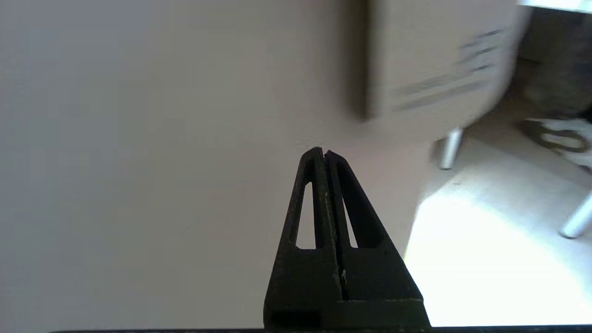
Can you see whether pixel (225, 106) or pixel (507, 169) is farther from the camera?
A. pixel (225, 106) B. pixel (507, 169)
=> B
Tell me whether pixel (519, 305) is closer to the camera than pixel (323, 126).
A. Yes B. No
=> B
Along the camera's viewing axis, how much farther is pixel (448, 154) than pixel (403, 241)?
A. 1369 millimeters B. 781 millimeters
=> B
Quick sanity check: pixel (467, 184) more than 800 millimeters out from the camera?
A. No B. Yes
=> B
How much is the distance from pixel (403, 241) to pixel (467, 184)?
A. 442 millimeters B. 934 millimeters
=> B
Tell me the distance between pixel (507, 169) and pixel (323, 126).
A. 415 millimeters B. 744 millimeters C. 1334 millimeters D. 2391 millimeters
=> C
